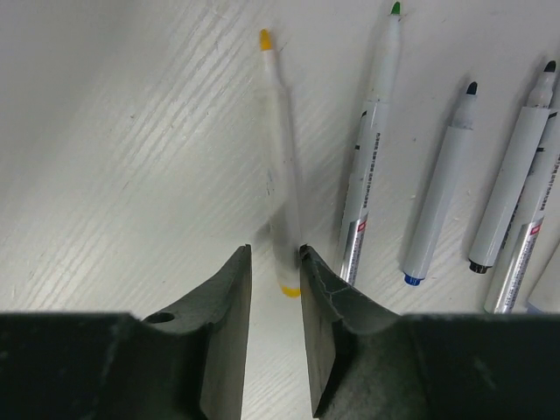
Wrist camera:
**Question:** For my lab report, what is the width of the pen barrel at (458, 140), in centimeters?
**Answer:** Approximately 1.0 cm.

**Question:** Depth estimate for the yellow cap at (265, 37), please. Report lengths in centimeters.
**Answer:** Approximately 12.5 cm.

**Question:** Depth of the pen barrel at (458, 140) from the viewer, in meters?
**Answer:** Approximately 0.132 m.

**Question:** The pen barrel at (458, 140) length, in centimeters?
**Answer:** Approximately 6.6 cm.

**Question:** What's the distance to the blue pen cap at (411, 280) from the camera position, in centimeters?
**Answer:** Approximately 15.5 cm.

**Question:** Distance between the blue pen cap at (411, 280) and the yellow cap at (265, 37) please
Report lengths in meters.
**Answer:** Approximately 0.120 m.

